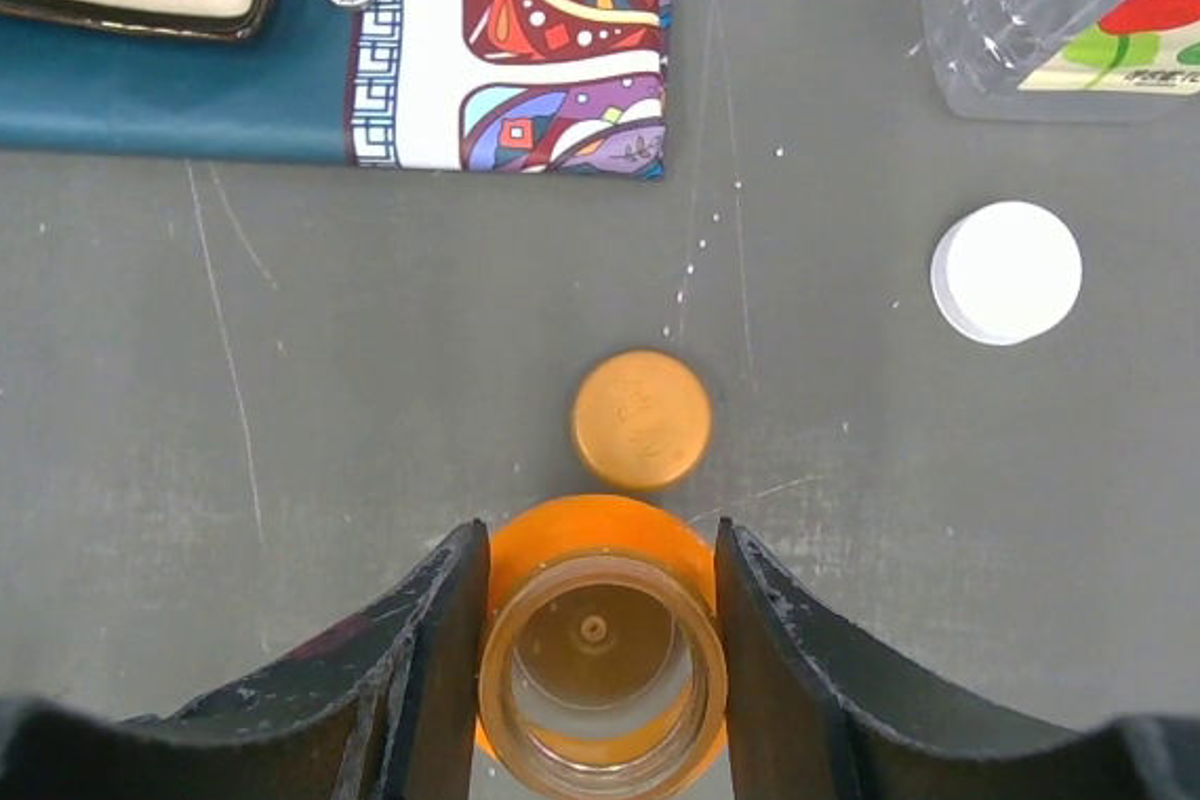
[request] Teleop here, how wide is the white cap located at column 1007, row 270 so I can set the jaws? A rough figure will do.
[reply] 4 cm
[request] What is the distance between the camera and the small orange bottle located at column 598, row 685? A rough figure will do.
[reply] 15 cm
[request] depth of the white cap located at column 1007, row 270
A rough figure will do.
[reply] 24 cm
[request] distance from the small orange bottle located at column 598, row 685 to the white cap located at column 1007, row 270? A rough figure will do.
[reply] 17 cm
